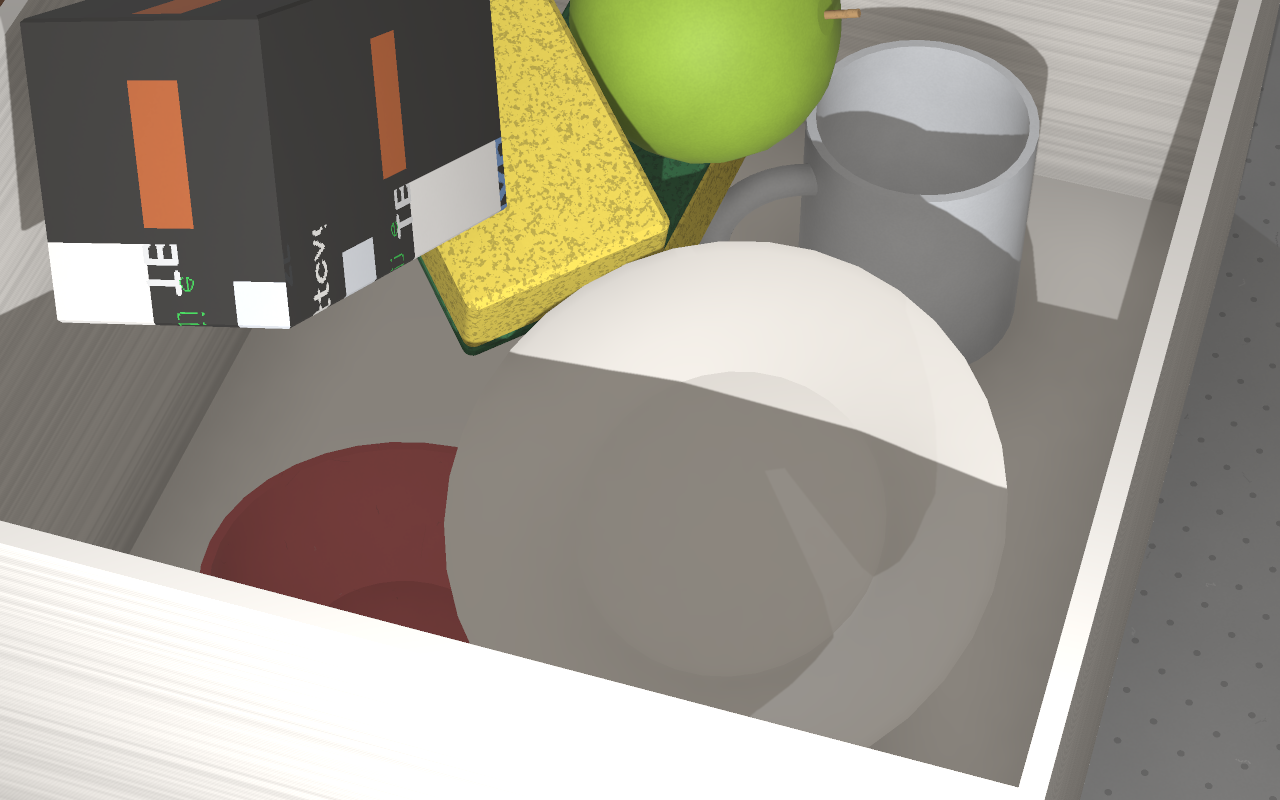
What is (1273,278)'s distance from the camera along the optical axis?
98.0 cm

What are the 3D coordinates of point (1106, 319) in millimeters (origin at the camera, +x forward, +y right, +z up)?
(964, 152, 26)

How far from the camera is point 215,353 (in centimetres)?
93.4

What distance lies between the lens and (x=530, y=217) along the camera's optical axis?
0.80 metres

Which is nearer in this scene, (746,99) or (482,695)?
(482,695)

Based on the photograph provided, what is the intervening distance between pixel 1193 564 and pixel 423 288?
0.869 feet

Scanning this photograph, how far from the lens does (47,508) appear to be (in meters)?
0.83

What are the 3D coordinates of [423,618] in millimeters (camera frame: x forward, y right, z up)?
(847, -62, -63)

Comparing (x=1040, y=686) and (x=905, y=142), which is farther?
(x=905, y=142)

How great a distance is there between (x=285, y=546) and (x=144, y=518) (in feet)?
0.26

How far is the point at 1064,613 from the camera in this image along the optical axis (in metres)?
0.89

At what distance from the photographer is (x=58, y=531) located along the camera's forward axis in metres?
0.84

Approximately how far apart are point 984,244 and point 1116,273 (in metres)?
0.09

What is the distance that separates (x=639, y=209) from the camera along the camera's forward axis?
806 millimetres

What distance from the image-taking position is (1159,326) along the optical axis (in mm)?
669

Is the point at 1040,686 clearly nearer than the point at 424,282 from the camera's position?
Yes

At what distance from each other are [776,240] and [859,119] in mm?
58
